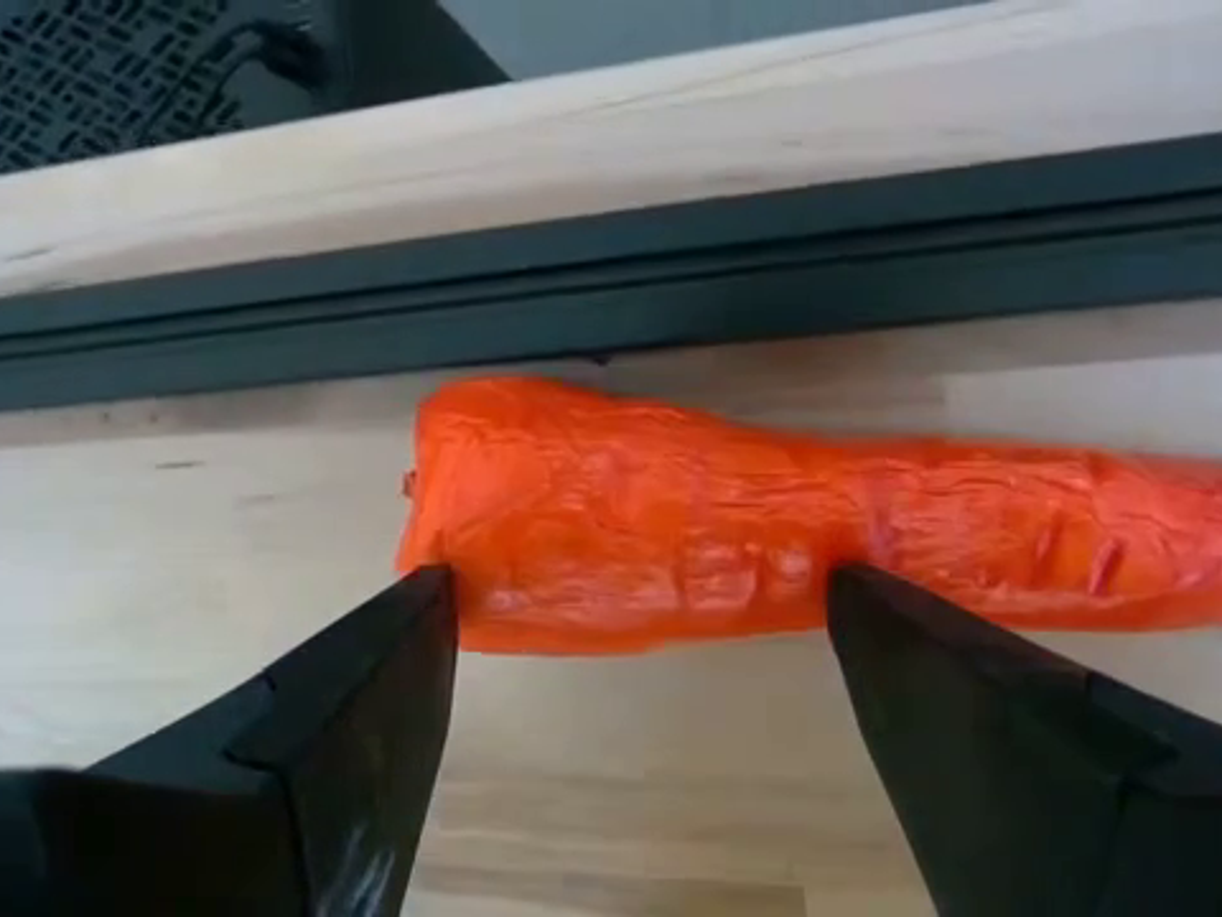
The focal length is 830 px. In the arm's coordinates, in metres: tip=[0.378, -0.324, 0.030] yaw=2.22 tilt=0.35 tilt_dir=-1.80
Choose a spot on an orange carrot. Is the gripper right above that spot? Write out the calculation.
Orange carrot: at (818, 541)
Going straight down, the gripper lands at: (648, 600)
Gap right in the image ~ 0.022 m
Gap up in the image ~ 0.009 m
Image right, in the arm's axes = (cos(yaw), sin(yaw)) = (cos(2.22), sin(2.22)) = (-0.605, 0.797)
Image up, in the arm's axes = (-sin(yaw), cos(yaw)) = (-0.797, -0.605)
Move = gap right * image right + gap up * image up = 0.022 * (-0.605, 0.797) + 0.009 * (-0.797, -0.605) = (-0.020, 0.012) m
New position = tip + move = (0.378, -0.324) + (-0.020, 0.012) = (0.358, -0.312) m
Length of the move = sqrt((-0.020)**2 + 0.012**2) = 0.023 m
Lined up (within 0.02 m)? 0.023 >= 0.02, so no
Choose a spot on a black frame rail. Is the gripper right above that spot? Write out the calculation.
Black frame rail: at (589, 255)
Going straight down, the gripper lands at: (648, 600)
Gap right in the image ~ -0.011 m
Gap up in the image ~ 0.047 m
Image right, in the arm's axes = (cos(yaw), sin(yaw)) = (cos(2.22), sin(2.22)) = (-0.605, 0.797)
Image up, in the arm's axes = (-sin(yaw), cos(yaw)) = (-0.797, -0.605)
Move = gap right * image right + gap up * image up = -0.011 * (-0.605, 0.797) + 0.047 * (-0.797, -0.605) = (-0.031, -0.037) m
New position = tip + move = (0.378, -0.324) + (-0.031, -0.037) = (0.347, -0.361) m
Length of the move = sqrt((-0.031)**2 + (-0.037)**2) = 0.048 m
Lined up (within 0.02 m)? 0.048 >= 0.02, so no
